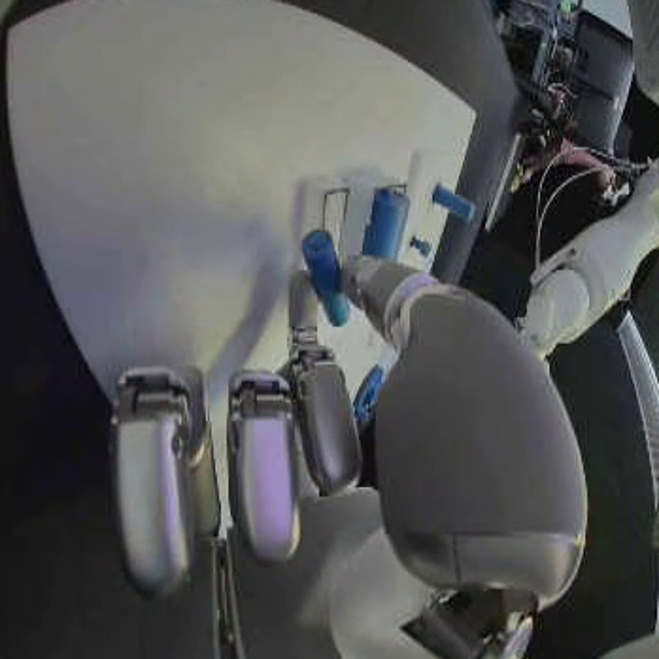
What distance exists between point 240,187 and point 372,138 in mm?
91

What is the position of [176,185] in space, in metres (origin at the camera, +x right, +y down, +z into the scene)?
(-0.055, -0.041, 0.078)

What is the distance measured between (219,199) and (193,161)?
1.7cm

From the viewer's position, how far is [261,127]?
0.092 meters

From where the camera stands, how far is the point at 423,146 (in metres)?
0.189

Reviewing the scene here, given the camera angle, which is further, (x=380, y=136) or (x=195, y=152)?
(x=380, y=136)

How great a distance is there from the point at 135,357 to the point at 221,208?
6.0 centimetres

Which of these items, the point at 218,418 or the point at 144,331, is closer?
the point at 144,331

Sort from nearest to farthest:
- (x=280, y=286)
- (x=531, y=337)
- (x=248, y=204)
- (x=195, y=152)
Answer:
(x=195, y=152) → (x=248, y=204) → (x=280, y=286) → (x=531, y=337)

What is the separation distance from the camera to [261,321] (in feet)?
0.462

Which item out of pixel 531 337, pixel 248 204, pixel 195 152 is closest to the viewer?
pixel 195 152

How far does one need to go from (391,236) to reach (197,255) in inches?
4.35

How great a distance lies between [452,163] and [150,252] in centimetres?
29.9

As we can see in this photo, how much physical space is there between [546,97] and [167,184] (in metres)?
0.719

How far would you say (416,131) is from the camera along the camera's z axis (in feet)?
0.563

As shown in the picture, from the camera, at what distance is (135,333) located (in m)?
0.086

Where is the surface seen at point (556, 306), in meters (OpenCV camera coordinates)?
(0.315, -0.029, 0.267)

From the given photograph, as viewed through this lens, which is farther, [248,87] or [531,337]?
[531,337]

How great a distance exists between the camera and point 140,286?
0.267ft

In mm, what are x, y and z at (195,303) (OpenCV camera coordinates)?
(-59, -10, 104)

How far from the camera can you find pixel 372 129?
13.8 centimetres

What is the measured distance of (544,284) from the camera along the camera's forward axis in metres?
0.293

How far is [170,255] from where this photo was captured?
0.285ft
